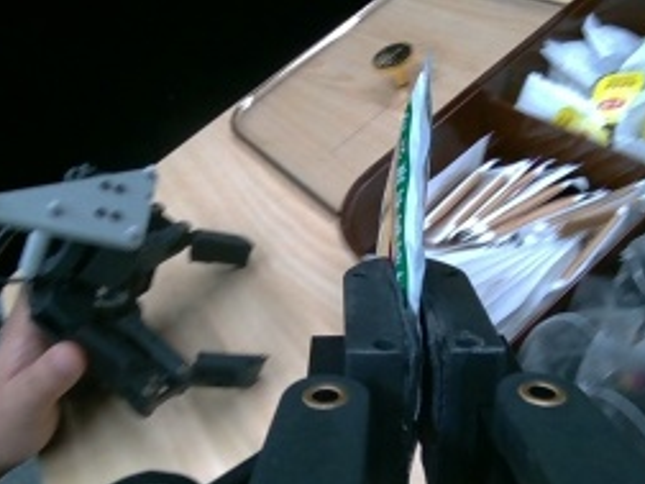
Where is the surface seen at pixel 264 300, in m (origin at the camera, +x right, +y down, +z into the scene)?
(-0.037, 0.039, 0.365)

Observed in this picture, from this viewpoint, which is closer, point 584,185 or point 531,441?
point 531,441

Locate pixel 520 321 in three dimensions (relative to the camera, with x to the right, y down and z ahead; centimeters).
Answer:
(8.3, 3.3, 22.6)

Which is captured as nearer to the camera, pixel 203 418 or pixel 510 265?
pixel 510 265

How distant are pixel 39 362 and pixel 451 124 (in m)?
0.26

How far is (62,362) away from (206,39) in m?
0.79

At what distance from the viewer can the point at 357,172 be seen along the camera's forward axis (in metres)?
0.41

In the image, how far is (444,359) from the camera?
0.251 ft

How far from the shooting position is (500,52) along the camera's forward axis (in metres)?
0.43

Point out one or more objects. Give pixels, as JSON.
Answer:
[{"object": "thin white sachet", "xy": [410, 180]}]

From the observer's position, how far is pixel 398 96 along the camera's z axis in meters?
0.44

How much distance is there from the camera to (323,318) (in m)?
0.34

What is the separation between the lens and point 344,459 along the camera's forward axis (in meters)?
0.06

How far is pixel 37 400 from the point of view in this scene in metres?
0.30

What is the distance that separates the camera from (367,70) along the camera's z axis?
0.48 meters

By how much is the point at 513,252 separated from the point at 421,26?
31.2 cm

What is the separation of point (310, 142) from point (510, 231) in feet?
0.73

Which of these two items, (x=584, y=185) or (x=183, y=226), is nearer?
(x=584, y=185)
